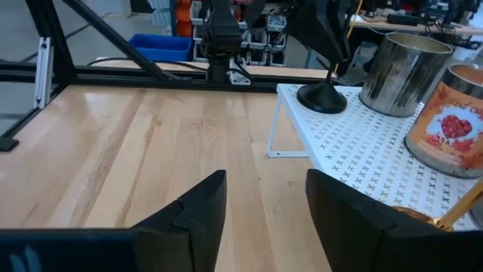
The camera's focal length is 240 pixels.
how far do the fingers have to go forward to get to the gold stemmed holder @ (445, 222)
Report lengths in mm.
28 mm
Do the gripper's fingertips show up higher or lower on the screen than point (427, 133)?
lower
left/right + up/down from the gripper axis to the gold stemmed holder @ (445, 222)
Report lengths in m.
0.118 m to the right; 0.048 m down
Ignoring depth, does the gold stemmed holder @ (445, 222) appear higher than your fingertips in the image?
no
